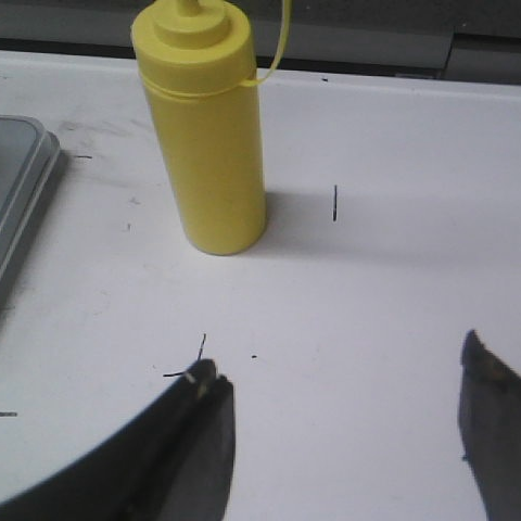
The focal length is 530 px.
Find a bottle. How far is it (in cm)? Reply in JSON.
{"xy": [192, 43], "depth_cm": 26.2}
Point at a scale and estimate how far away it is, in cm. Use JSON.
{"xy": [24, 151], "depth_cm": 38.9}
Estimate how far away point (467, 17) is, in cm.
47.0
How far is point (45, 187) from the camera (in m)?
0.417
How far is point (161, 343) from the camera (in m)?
0.349
